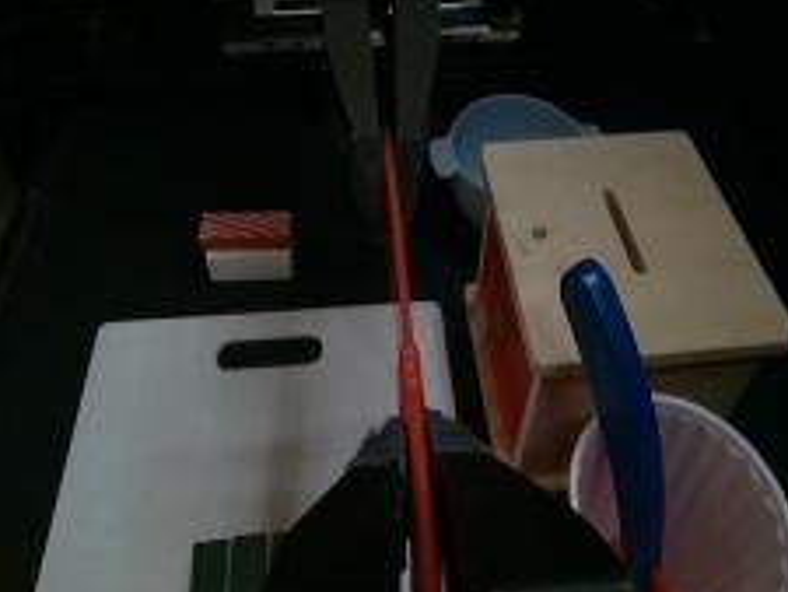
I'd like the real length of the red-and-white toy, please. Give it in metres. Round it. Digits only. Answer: 0.07
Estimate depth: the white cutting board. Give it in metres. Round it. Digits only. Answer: 0.38
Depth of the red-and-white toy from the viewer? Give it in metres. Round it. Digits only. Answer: 0.45
